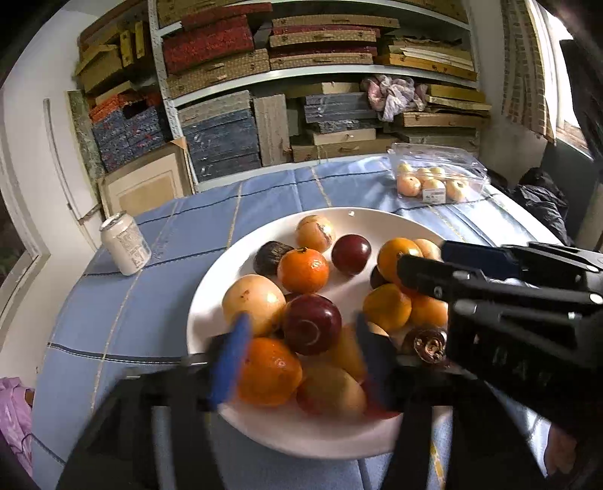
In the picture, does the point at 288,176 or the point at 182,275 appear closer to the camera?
the point at 182,275

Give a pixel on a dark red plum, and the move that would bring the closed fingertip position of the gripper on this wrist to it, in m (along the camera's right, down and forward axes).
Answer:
(311,324), offset (0.005, 0.006, 0.004)

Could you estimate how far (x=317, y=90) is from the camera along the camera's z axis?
976 millimetres

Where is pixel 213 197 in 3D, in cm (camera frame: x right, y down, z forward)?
(-18.7, -12.4, 45.0)

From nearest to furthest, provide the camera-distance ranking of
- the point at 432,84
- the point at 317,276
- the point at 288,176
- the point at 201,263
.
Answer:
the point at 317,276, the point at 201,263, the point at 288,176, the point at 432,84

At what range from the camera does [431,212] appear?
0.310m

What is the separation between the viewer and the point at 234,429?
0.131 m

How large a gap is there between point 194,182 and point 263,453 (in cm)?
129.1

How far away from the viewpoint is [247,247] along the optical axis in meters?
0.250

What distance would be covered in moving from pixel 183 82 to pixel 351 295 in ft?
4.098

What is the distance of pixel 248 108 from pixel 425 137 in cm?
97.7

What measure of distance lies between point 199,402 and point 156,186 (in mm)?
1285

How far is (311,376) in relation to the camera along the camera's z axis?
0.133 metres

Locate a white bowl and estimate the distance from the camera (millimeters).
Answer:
(339, 222), 272 millimeters

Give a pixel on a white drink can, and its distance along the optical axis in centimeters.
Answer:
(126, 245), 26.7 centimeters

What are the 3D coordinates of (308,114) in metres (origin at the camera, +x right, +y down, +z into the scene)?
(0.027, -0.726, 1.031)

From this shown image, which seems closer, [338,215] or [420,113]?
[338,215]

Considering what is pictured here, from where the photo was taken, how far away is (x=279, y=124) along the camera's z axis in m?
1.078

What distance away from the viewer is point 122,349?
0.188 metres

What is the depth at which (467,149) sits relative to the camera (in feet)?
3.560
